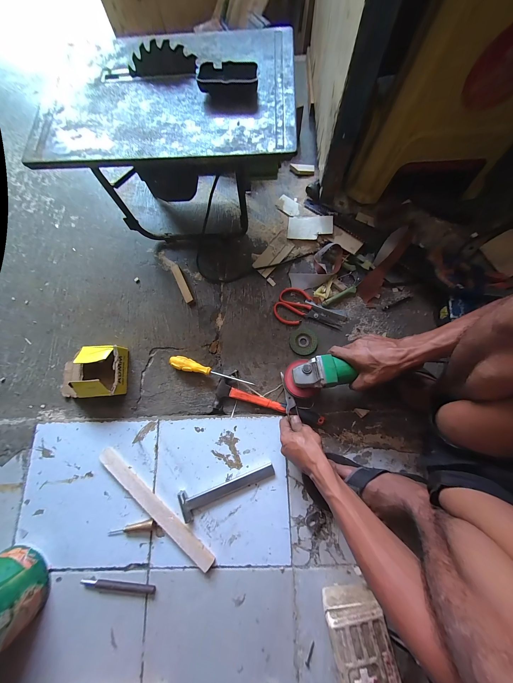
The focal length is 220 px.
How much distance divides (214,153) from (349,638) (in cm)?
84.5

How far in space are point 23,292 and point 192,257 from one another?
1.544ft

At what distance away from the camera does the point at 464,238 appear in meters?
0.589

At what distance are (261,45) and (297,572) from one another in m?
1.045

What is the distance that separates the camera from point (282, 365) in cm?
54.4

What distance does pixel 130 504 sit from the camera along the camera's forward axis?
475mm

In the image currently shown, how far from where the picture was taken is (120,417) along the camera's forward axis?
52.9cm

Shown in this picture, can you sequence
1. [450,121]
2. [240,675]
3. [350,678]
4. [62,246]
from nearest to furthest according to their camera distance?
[350,678], [240,675], [450,121], [62,246]

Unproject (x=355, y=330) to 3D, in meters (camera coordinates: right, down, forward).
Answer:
(0.252, -0.028, 0.557)

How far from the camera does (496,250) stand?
576 millimetres

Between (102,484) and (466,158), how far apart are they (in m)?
1.120

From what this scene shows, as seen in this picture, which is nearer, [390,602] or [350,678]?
[390,602]

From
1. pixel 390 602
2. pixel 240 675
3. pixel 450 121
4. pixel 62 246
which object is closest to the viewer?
pixel 390 602

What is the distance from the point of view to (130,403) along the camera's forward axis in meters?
0.540

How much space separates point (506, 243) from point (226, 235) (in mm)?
742

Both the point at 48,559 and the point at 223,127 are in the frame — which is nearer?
the point at 223,127

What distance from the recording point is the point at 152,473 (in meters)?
0.491

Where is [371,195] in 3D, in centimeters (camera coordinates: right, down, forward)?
(31.6, -39.9, 59.6)

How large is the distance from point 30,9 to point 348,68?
4.391 feet

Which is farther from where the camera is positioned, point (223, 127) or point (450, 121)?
point (450, 121)

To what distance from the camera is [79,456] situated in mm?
503

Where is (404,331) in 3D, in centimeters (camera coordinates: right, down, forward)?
(37.2, -2.5, 54.9)

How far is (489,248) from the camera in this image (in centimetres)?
57.9
